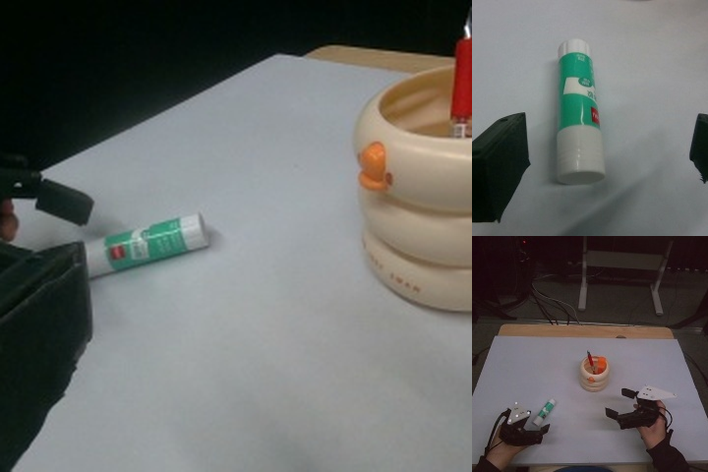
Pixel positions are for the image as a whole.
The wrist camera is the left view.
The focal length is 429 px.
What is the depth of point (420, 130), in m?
0.242
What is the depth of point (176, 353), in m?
0.246
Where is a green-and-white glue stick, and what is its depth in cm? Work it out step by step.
Position in the image: (144, 243)
Endpoints: (141, 228), (150, 263)
Size in pixels = sqrt((150 - 141)^2 + (263 - 228)^2) = 36 px
True size: about 2.5 cm
Depth = focal length * true size / size in pixels = 429 * 2.5 / 36 = 29.8 cm
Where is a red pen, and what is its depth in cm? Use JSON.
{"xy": [464, 67], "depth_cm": 21.1}
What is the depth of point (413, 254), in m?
0.205
